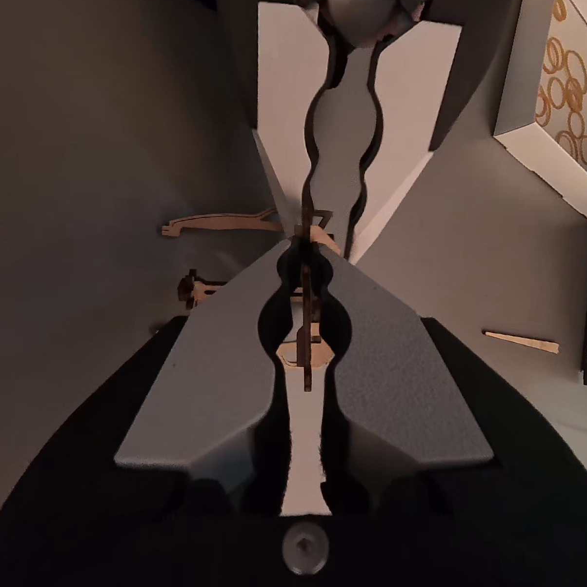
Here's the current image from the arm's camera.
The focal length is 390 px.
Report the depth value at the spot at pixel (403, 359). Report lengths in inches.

About 3.3 inches.

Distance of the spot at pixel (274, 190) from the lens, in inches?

Depth: 6.4 inches.

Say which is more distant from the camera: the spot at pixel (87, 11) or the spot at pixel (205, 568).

The spot at pixel (87, 11) is further.

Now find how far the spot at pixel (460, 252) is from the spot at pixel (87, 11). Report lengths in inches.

Roughly 9.9 inches.

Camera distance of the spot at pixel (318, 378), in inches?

It's about 8.7 inches away.

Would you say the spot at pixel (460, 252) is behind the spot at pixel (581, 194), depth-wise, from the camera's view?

No.

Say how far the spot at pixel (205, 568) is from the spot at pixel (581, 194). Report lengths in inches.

It's about 15.8 inches.

